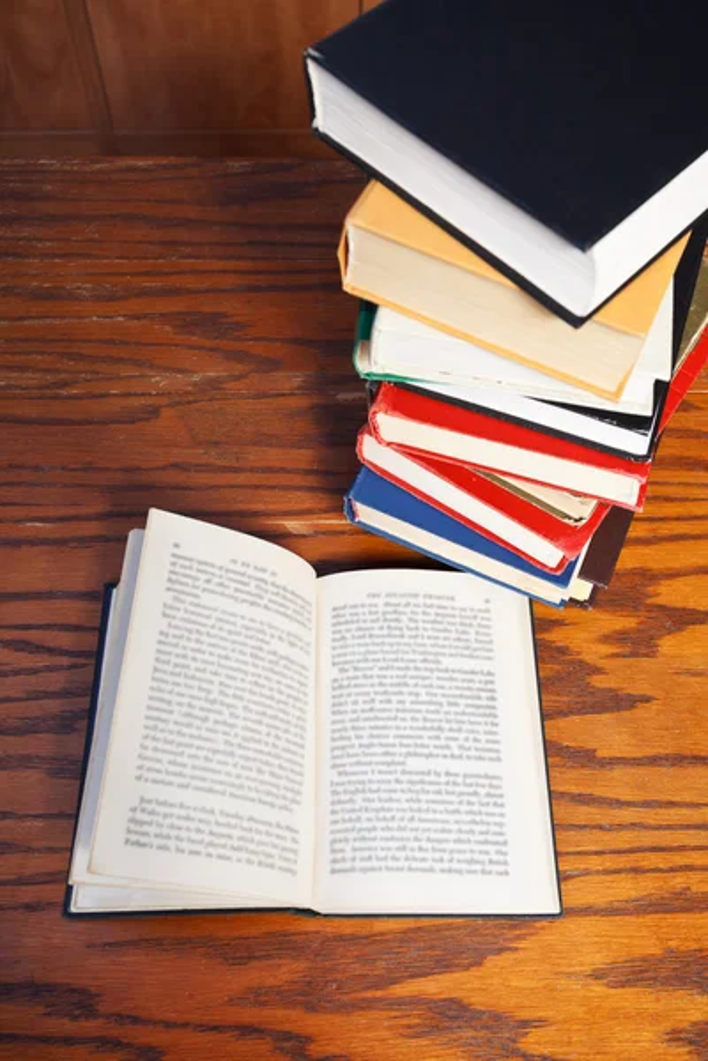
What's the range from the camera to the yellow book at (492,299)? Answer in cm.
approximately 77.5 centimetres
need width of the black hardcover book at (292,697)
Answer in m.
approximately 0.243 metres
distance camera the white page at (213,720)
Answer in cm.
approximately 84.6 centimetres
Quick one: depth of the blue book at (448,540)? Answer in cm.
approximately 92.1 centimetres
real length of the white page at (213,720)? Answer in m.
approximately 0.190 metres
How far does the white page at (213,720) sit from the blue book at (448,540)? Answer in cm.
approximately 17.5 centimetres
